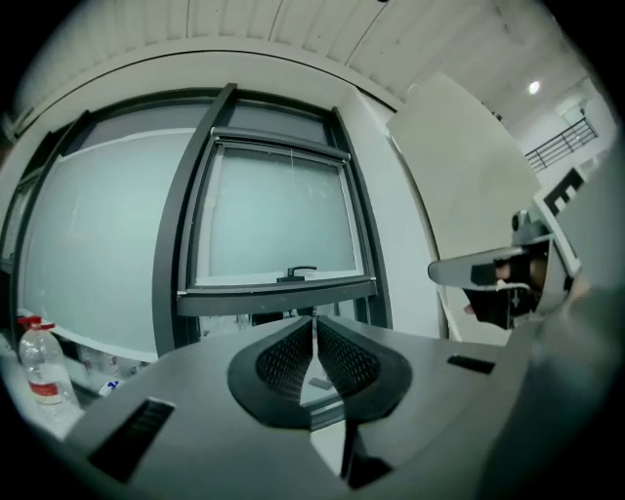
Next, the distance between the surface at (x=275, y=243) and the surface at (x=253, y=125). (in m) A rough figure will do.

~0.94 m

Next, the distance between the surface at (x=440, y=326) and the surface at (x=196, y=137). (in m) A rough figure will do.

~1.34 m

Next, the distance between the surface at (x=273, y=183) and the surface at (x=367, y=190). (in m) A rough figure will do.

~0.54 m

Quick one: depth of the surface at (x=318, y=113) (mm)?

~1092 mm

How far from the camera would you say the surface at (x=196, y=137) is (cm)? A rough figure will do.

~50 cm

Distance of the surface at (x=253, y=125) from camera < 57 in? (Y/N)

Y

